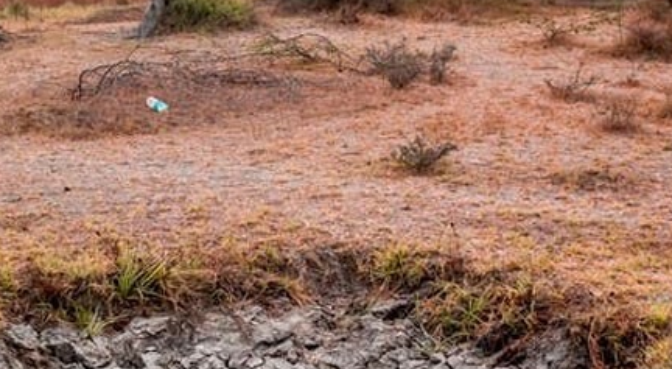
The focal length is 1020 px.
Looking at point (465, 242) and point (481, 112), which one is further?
point (481, 112)

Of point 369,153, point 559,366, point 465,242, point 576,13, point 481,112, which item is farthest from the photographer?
point 576,13

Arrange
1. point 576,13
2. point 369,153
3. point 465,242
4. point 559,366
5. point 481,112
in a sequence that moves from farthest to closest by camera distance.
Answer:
point 576,13
point 481,112
point 369,153
point 465,242
point 559,366

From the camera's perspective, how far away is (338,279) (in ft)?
15.0

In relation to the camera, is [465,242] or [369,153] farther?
[369,153]

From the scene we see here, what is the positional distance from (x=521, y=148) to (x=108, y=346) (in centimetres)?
362

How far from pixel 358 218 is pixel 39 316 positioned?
173 cm

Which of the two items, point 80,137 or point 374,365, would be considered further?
point 80,137

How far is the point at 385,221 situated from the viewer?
5.09 m

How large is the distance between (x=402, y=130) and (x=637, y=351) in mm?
3675

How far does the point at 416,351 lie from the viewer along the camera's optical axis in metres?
4.10

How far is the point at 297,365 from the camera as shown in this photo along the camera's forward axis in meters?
3.98

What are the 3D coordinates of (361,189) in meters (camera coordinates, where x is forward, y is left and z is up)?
(5.69, -0.14, -0.02)

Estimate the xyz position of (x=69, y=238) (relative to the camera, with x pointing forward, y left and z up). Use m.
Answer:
(4.76, 1.26, -0.26)

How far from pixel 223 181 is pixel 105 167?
0.84 metres

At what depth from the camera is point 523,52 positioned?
11.3 metres

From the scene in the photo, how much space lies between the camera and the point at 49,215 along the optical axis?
16.8ft

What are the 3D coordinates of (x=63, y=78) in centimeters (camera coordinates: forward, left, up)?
(900, 246, 95)

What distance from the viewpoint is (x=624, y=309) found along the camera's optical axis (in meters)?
4.07

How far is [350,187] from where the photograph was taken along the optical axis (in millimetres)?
5734

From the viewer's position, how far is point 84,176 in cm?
594

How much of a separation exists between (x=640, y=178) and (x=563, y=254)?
162 cm

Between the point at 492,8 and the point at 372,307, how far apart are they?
455 inches
